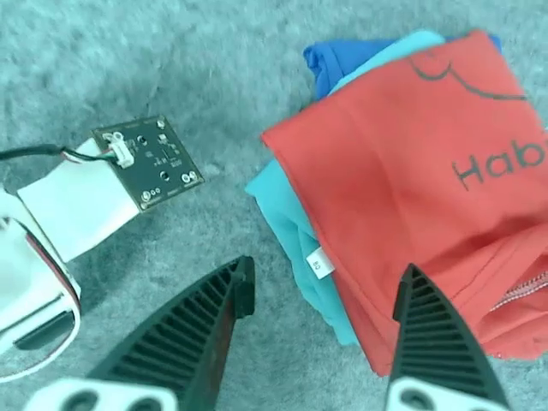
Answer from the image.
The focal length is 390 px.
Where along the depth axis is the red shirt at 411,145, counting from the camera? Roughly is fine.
21 cm
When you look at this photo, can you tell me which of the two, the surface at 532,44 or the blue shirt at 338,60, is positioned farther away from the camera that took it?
the surface at 532,44
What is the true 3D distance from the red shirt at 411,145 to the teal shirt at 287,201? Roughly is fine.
8 cm
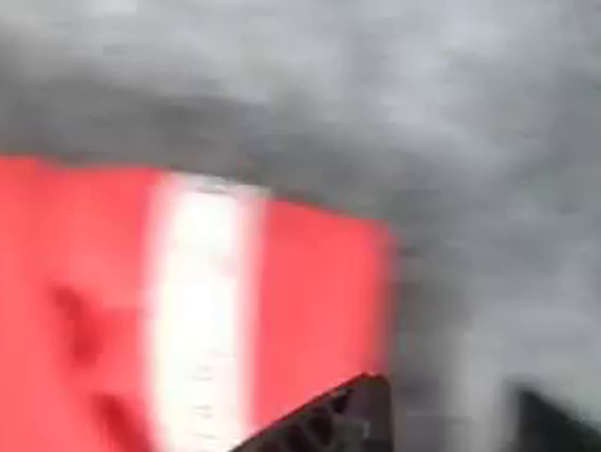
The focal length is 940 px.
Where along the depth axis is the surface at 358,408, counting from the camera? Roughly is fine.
12 cm
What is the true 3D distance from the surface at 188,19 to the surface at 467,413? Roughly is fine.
7 cm
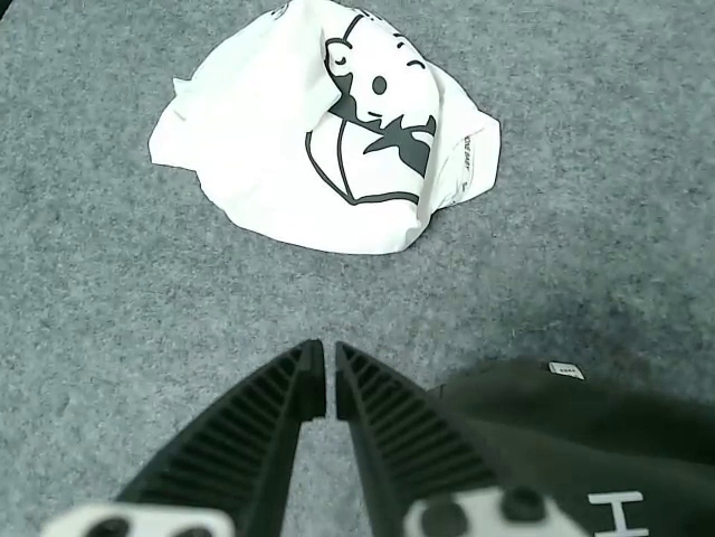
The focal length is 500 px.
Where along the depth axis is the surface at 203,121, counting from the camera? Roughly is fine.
31 cm
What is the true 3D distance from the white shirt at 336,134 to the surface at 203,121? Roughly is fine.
8 cm
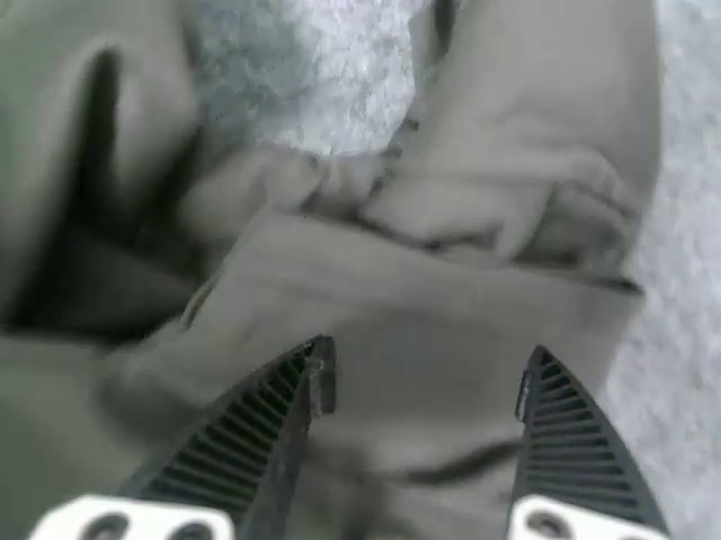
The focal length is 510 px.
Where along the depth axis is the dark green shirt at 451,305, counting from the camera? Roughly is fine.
14 cm
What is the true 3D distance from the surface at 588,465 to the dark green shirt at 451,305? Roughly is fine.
6 cm
